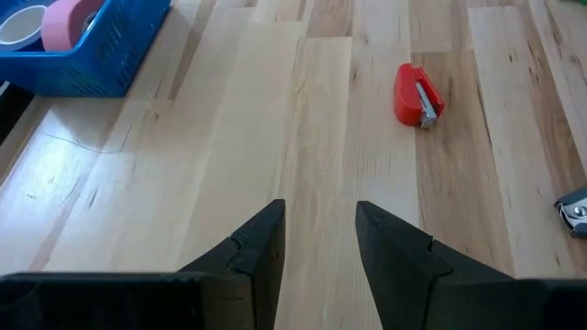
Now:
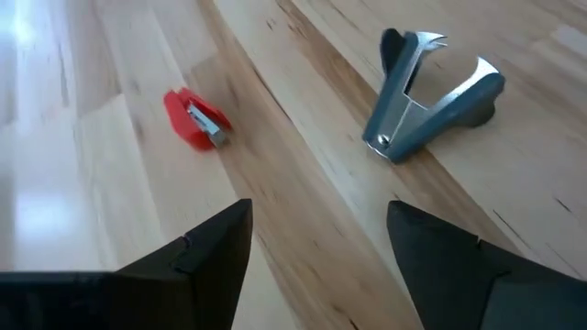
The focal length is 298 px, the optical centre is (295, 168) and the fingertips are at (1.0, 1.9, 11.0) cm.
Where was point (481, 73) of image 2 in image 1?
out of view
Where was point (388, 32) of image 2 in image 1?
out of view
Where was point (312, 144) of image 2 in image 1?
[501, 175]
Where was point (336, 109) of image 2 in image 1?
[537, 162]
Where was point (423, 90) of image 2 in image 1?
out of view
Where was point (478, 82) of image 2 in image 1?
out of view
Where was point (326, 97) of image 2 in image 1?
[533, 147]
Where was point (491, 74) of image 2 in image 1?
out of view
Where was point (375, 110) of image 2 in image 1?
[580, 188]
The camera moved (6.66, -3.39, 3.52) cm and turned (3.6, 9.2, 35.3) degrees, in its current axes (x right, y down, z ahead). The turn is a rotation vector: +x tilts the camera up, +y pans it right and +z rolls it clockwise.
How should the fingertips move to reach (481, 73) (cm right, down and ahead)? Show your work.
Same point in image 1: out of view, so can't triangulate
Depth ≈ 11.3 cm
Right of the camera = (x − centre x) × depth ÷ focal length = (481 − 295) × 11.3 ÷ 298 = 7.1 cm
Down from the camera = (y − centre y) × depth ÷ focal length = (73 − 168) × 11.3 ÷ 298 = -3.6 cm
Offset = (right, down, depth) − fingertips = (7.1, -3.6, 11.3) − (1.0, 1.9, 11.0) = (6.1, -5.5, 0.3) cm
Is that point where the fingertips would close? no
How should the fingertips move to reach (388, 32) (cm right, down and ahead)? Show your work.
Same point in image 1: out of view, so can't triangulate
Depth ≈ 12.0 cm
Right of the camera = (x − centre x) × depth ÷ focal length = (388 − 295) × 12.0 ÷ 298 = 3.7 cm
Down from the camera = (y − centre y) × depth ÷ focal length = (32 − 168) × 12.0 ÷ 298 = -5.5 cm
Offset = (right, down, depth) − fingertips = (3.7, -5.5, 12.0) − (1.0, 1.9, 11.0) = (2.7, -7.4, 1.0) cm
Is that point where the fingertips would close? no
